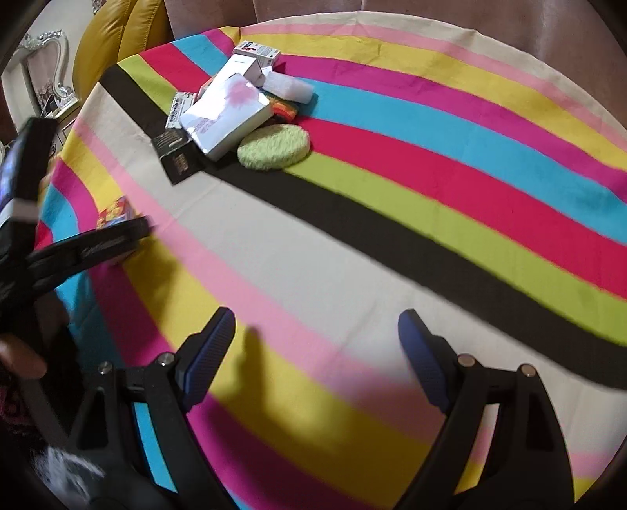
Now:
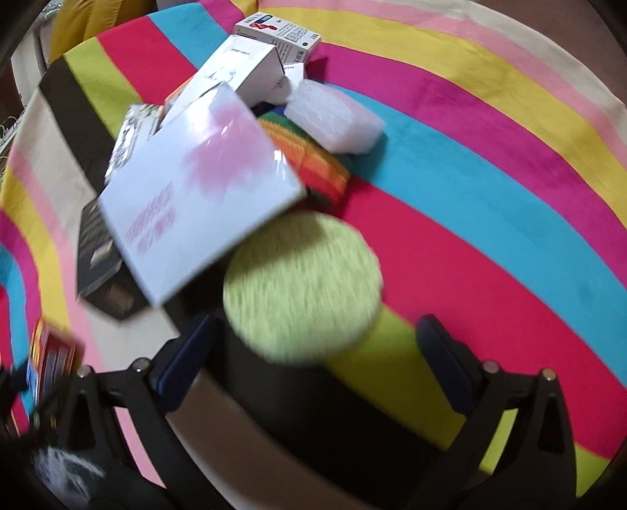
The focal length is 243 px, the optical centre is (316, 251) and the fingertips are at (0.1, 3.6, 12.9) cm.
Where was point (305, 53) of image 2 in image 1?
[271, 61]
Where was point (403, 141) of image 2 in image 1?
[326, 94]
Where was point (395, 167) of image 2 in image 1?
[322, 106]
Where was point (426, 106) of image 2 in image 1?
[338, 76]
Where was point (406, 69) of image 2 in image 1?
[326, 60]
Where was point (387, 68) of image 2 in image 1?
[316, 62]
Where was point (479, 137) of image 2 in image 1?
[368, 82]
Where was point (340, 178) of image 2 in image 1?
[291, 111]
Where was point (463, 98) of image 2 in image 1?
[356, 67]
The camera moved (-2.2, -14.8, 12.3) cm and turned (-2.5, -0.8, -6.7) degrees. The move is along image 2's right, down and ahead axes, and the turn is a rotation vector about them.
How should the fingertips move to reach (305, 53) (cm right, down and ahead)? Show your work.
In image 1: (271, 61)
Lens distortion: too large to triangulate
Estimated depth ≈ 14.7 cm
Right of the camera ≈ -0.9 cm
Down from the camera ≈ -15.9 cm
From the fingertips = (right, down, depth) - fingertips = (-0.9, -15.9, 14.7) - (0.1, 3.6, 12.9) = (-1.0, -19.5, 1.8) cm
Would closing now pinch that exact spot? no
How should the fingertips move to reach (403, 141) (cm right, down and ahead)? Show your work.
In image 1: (326, 94)
Lens distortion: too large to triangulate
Estimated depth ≈ 15.9 cm
Right of the camera ≈ 6.5 cm
Down from the camera ≈ -8.2 cm
From the fingertips = (right, down, depth) - fingertips = (6.5, -8.2, 15.9) - (0.1, 3.6, 12.9) = (6.4, -11.8, 3.0) cm
Would closing now pinch that exact spot? no
